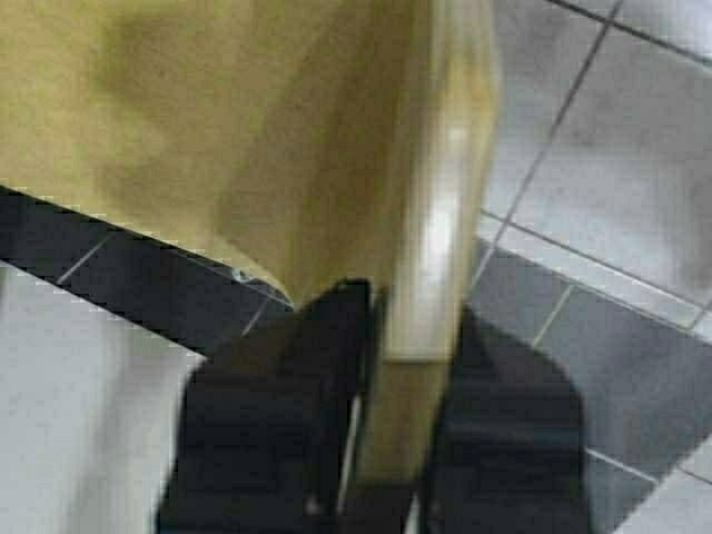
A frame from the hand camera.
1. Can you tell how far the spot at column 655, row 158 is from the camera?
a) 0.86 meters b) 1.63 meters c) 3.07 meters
a
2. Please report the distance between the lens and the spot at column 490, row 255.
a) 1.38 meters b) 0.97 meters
b
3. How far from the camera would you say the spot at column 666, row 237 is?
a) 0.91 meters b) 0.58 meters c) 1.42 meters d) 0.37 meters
a
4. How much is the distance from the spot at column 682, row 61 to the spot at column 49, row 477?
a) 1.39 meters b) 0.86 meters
b
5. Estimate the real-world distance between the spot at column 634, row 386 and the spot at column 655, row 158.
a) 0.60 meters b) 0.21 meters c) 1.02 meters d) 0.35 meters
d
